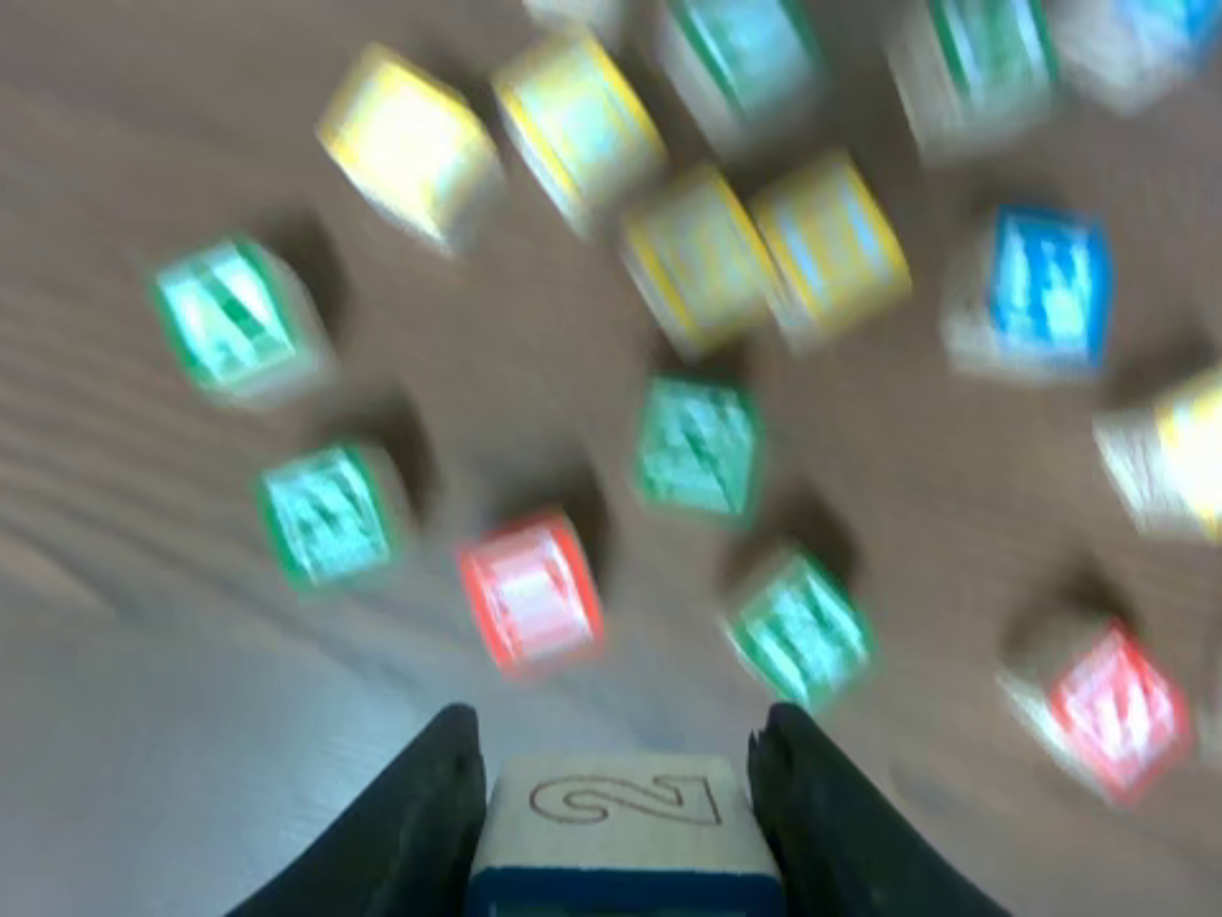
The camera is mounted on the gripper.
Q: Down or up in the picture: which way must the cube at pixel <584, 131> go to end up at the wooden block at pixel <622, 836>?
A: down
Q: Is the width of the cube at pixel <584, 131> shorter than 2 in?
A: yes
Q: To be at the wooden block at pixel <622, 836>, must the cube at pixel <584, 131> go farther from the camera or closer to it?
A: closer
